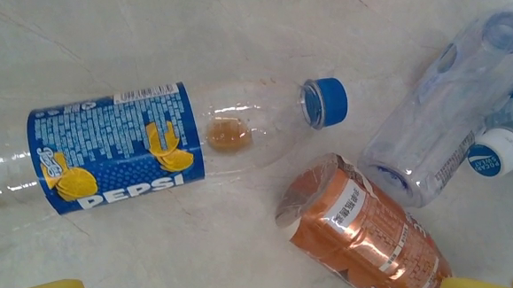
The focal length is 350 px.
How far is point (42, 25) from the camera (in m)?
0.23
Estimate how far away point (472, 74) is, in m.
0.25
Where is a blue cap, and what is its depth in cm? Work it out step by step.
Location: (331, 89)
Endpoints: (328, 78), (337, 122)
Apparent span = √((337 − 328)² + (122 − 78)²) = 45 px
True span ≈ 2.8 cm
Depth = focal length × true span / apparent span = 350 × 2.8 / 45 = 21.8 cm
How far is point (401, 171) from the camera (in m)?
0.21
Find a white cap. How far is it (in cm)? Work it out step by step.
Location: (499, 151)
Endpoints: (486, 132), (507, 173)
Apparent span = √((507 − 486)² + (173 − 132)²) = 46 px
True span ≈ 3.1 cm
Depth = focal length × true span / apparent span = 350 × 3.1 / 46 = 23.6 cm
